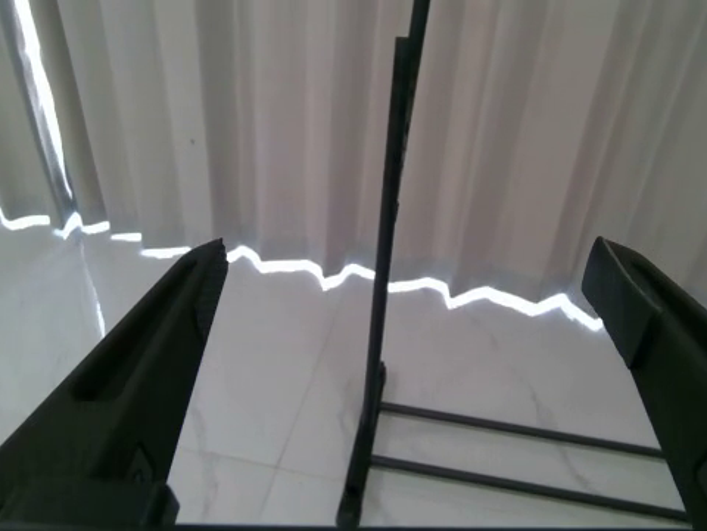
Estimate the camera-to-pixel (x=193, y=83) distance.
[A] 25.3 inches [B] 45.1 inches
B
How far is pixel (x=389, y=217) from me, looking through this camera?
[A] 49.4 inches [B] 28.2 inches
B
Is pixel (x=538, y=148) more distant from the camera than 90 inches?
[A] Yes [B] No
B
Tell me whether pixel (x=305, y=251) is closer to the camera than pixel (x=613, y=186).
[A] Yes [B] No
B
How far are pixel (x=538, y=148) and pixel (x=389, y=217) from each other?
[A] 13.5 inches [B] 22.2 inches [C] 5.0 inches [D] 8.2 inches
B
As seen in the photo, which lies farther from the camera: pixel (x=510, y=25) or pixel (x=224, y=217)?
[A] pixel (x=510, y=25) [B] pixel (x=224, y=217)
B
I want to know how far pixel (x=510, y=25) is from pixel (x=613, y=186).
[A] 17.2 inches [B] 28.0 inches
A
